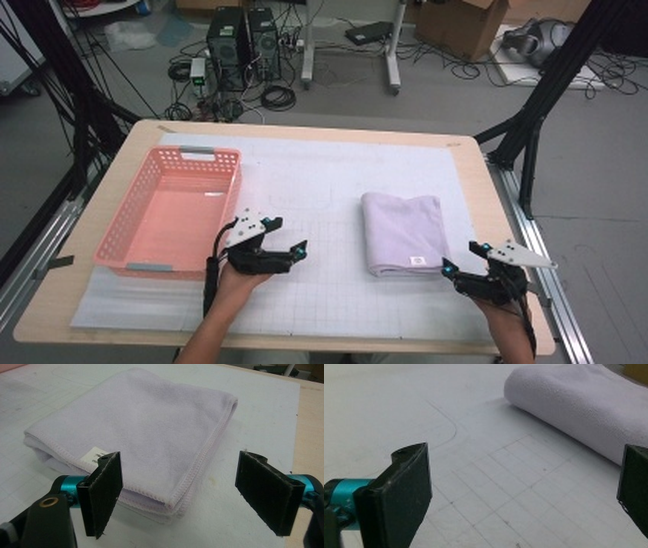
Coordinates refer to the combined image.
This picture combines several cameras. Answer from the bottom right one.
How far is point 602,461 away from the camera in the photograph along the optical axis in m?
0.24

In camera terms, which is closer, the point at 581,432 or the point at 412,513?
the point at 412,513

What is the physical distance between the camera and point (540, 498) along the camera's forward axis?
0.20 m

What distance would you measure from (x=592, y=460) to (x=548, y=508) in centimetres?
8.6

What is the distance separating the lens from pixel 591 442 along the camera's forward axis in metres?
0.24

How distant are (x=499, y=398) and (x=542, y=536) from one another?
0.636ft

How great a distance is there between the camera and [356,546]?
0.488 feet

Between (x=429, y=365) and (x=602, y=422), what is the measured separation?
25.1 centimetres

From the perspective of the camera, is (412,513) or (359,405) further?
(359,405)

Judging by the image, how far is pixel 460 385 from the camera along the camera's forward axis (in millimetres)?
326

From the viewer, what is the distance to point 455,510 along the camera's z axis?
0.578ft

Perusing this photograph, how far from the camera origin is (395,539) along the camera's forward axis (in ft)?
0.24

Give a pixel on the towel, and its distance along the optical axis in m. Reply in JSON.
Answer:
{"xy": [602, 405], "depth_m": 0.232}

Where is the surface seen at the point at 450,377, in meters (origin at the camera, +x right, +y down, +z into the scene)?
(-0.047, -0.106, 0.341)

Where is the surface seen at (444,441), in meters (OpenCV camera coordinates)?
(-0.038, -0.013, 0.233)

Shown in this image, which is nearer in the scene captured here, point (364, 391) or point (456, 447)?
point (456, 447)

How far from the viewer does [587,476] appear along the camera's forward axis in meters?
0.22
